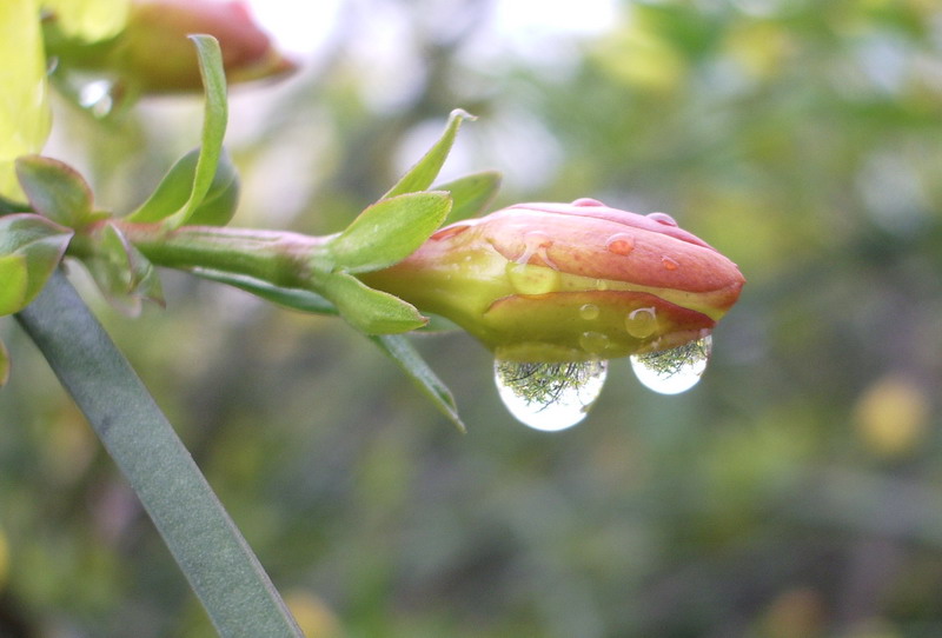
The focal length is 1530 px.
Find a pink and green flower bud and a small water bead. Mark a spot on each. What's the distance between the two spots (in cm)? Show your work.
Pink and green flower bud: at (570, 280), depth ≈ 4.8 cm
Small water bead: at (549, 391), depth ≈ 5.2 cm
Offset in the image plane ≈ 0.4 cm
Depth offset = 5.2 - 4.8 = 0.4 cm
Straight-line distance = √(offset in the image plane² + depth offset²) = √(0.4² + 0.4²) = 0.6 cm
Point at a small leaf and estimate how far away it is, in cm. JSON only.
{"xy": [210, 125], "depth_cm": 4.9}
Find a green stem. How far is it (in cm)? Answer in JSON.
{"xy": [225, 251], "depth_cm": 5.0}
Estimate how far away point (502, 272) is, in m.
0.05
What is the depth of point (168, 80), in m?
0.06
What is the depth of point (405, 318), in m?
0.05
